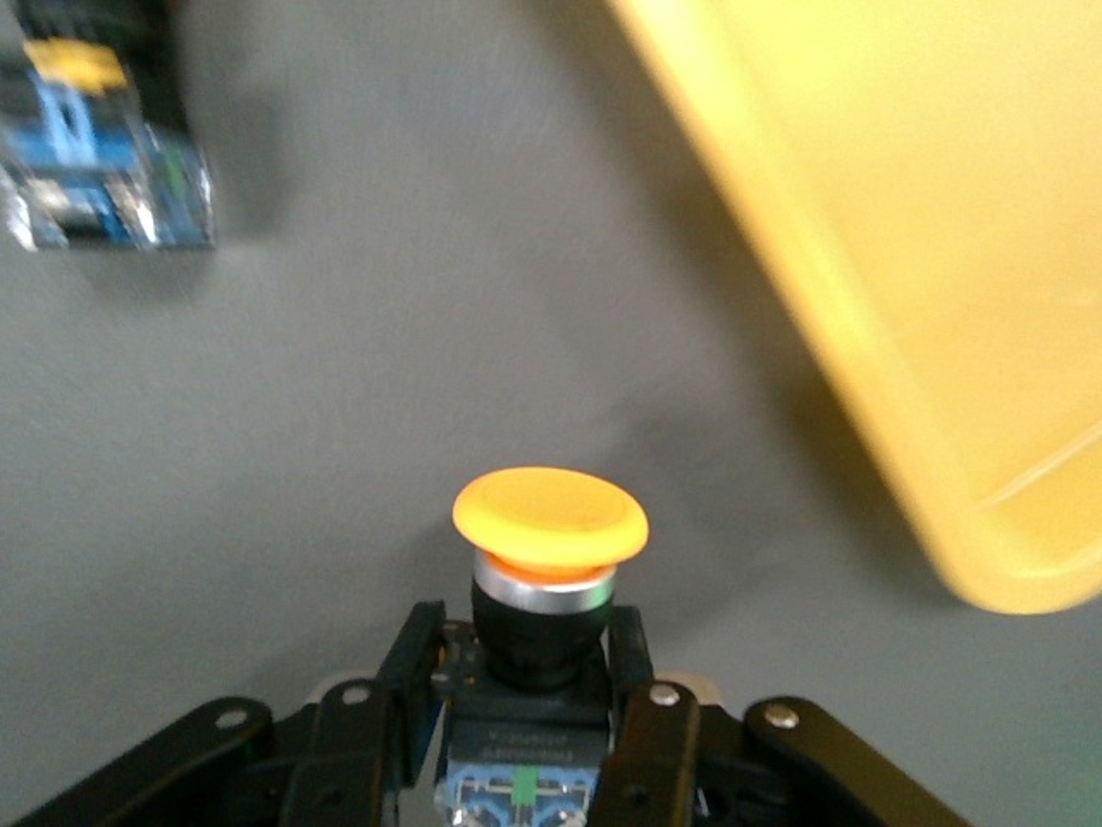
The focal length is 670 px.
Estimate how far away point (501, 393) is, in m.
0.200
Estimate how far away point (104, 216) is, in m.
0.149
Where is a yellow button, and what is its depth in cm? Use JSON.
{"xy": [553, 521], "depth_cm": 13.2}
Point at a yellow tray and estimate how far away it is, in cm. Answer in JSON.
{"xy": [901, 150], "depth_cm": 19.4}
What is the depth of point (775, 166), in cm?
16.4
